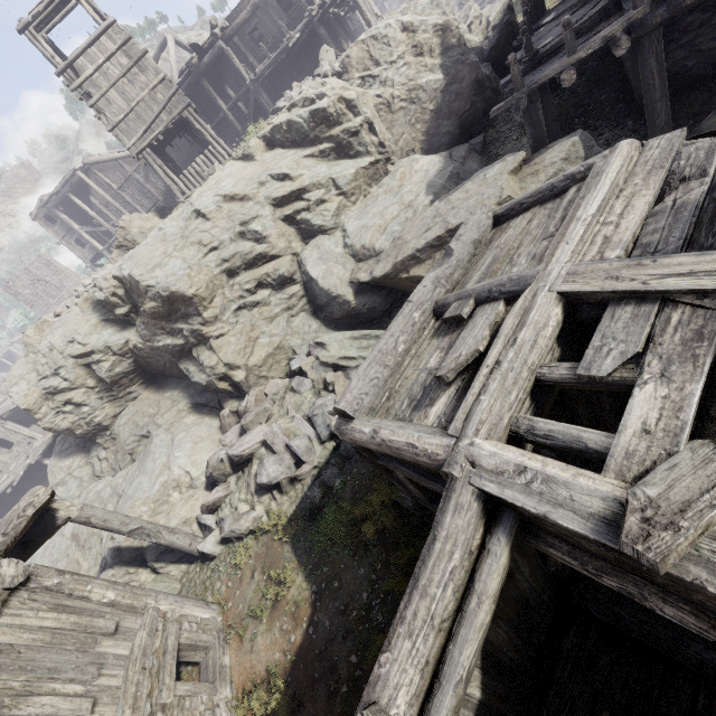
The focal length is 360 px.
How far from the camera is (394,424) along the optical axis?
4.16m

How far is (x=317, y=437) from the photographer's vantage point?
931 centimetres

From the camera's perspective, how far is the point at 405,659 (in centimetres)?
267

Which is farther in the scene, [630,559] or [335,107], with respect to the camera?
[335,107]

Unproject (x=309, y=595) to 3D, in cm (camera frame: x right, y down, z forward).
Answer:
(-97, 476, 717)

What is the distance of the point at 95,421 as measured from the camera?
1399 cm

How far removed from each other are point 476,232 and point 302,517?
7.21m

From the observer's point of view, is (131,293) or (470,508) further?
(131,293)

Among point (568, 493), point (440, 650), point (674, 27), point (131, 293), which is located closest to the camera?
point (568, 493)

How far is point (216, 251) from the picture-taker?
12133mm

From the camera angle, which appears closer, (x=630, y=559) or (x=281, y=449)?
(x=630, y=559)

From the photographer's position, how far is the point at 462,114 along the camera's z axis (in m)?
15.3

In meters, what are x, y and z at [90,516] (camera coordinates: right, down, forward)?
(-5.91, 3.49, 7.90)

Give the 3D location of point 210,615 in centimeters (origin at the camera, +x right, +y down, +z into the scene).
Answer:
(-325, 570, 791)

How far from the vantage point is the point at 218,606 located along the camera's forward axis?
319 inches

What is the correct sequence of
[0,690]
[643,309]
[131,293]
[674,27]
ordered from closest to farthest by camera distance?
[643,309]
[0,690]
[674,27]
[131,293]

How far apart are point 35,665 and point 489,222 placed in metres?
9.65

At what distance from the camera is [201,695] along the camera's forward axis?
20.9 ft

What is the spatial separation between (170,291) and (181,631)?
8.84 metres

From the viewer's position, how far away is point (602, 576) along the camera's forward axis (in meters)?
2.46

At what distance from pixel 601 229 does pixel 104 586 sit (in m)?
9.64

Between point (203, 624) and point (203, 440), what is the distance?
18.6 ft

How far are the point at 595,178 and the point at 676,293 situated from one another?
2.35m
